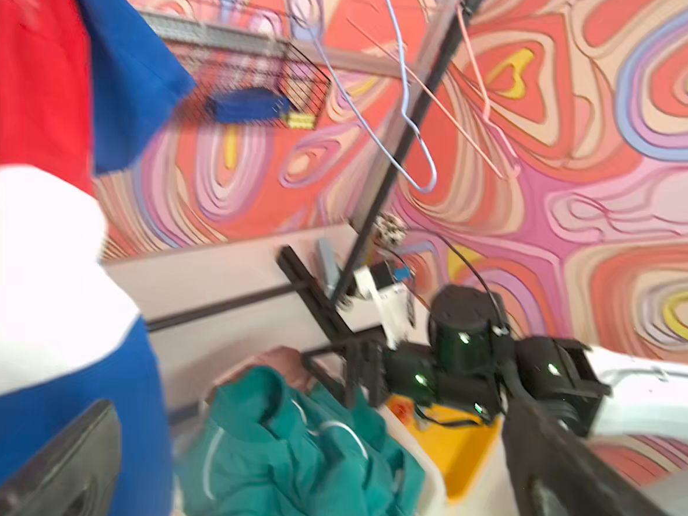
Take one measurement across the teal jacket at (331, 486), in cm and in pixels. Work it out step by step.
True size ≈ 27.6 cm
Opposite edges: (195, 443), (413, 513)
Apparent size = √((413 − 195)² + (513 − 443)²) = 229 px
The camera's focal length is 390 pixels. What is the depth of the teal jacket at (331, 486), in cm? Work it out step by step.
Depth = focal length × true size / apparent size = 390 × 27.6 / 229 = 47.0 cm
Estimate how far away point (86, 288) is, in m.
0.171
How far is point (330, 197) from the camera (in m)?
1.124
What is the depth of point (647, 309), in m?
0.676
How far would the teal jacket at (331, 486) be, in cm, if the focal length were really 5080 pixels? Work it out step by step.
Depth = focal length × true size / apparent size = 5080 × 27.6 / 229 = 612.3 cm
